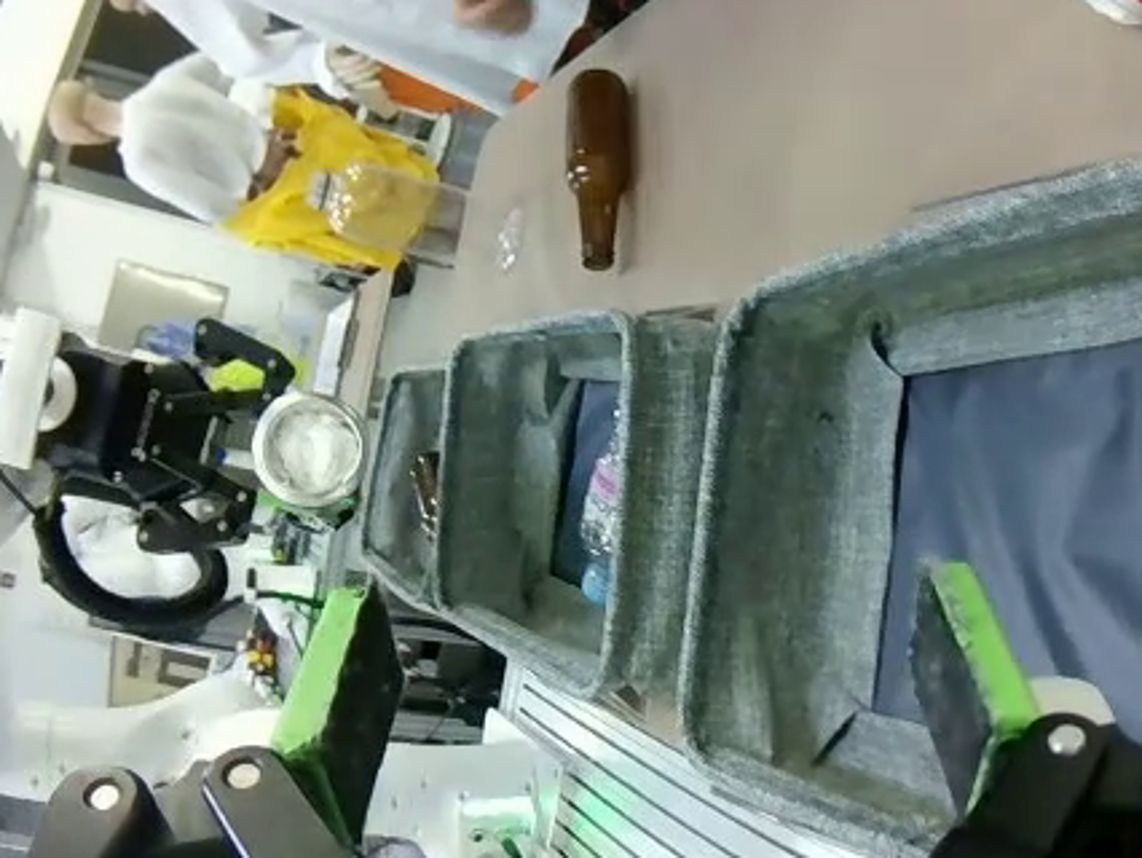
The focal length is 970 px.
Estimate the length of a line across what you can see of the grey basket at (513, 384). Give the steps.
Real size ≈ 22.2 cm
Edges: (546, 678), (586, 315)
Size in pixels = √((586 − 546)² + (678 − 315)²) = 365 px
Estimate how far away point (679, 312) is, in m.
0.67
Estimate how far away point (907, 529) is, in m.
0.42
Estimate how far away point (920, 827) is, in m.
0.29
